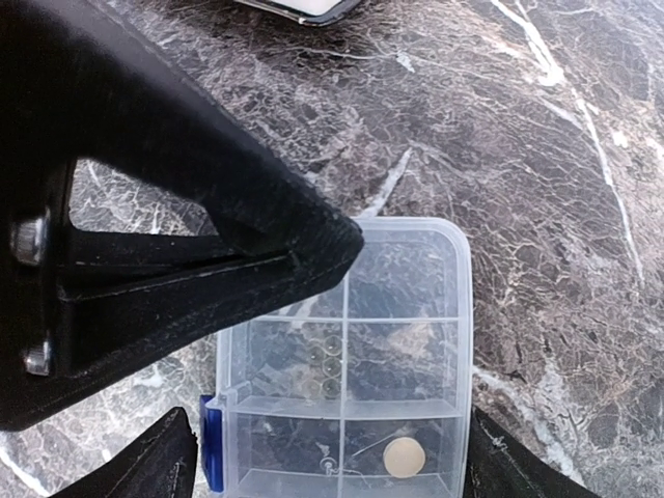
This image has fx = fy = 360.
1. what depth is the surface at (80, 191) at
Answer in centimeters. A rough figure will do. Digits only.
12
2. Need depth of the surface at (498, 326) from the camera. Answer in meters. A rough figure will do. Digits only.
0.10
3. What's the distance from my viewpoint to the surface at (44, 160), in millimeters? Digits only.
23
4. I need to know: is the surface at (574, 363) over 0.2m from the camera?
No
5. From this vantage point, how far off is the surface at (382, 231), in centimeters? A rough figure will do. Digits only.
10
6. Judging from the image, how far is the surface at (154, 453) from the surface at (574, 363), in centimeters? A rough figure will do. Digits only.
13
